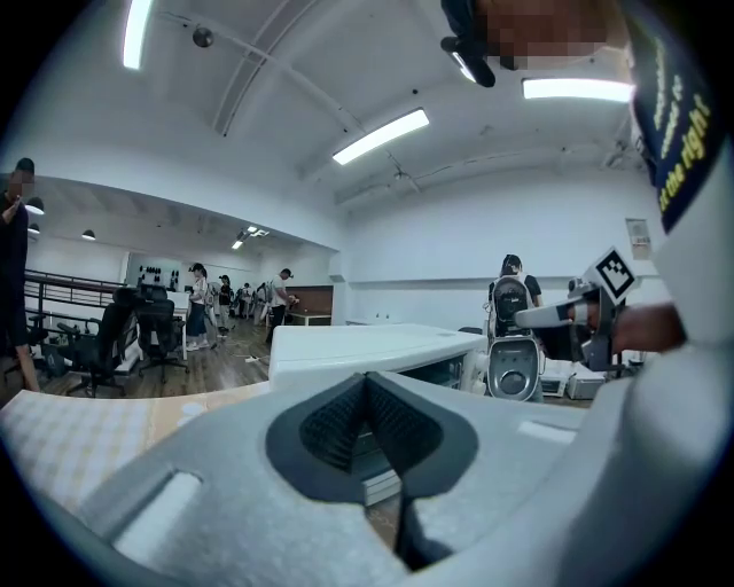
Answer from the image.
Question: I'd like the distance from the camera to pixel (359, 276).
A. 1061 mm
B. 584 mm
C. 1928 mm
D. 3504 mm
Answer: D

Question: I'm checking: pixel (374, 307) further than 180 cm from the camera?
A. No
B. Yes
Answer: B

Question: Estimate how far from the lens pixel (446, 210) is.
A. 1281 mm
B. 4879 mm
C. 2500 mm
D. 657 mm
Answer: C

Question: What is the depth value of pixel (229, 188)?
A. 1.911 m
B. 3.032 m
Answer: A

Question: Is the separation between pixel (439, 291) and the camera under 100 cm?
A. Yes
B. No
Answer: B

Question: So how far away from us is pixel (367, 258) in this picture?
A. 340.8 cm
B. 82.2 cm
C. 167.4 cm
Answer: A

